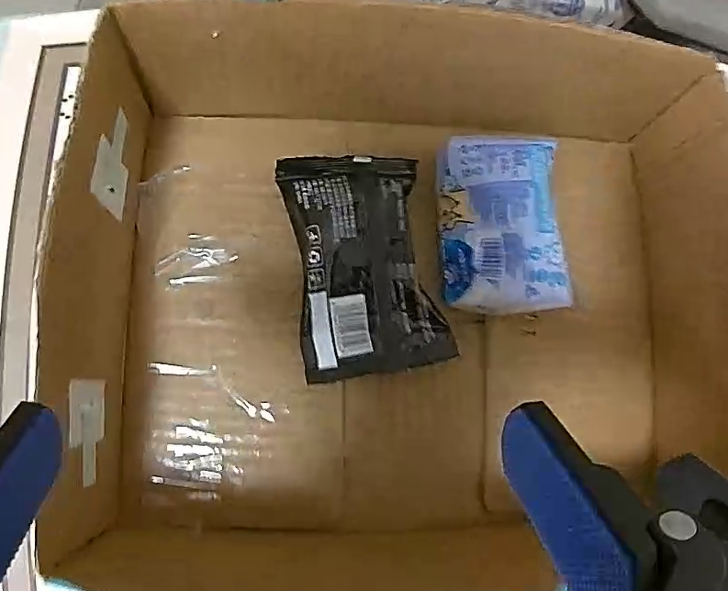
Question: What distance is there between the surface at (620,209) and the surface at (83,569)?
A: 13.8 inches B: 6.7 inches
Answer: A: 13.8 inches

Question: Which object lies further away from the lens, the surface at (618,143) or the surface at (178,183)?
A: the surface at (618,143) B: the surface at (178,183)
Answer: A: the surface at (618,143)

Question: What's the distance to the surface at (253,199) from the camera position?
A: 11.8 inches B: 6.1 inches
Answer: A: 11.8 inches

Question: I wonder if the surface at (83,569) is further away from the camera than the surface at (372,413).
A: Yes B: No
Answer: B: No

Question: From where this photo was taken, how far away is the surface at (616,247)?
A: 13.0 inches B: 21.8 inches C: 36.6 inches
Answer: A: 13.0 inches

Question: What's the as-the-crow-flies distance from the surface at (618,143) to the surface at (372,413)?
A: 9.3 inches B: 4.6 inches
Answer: A: 9.3 inches

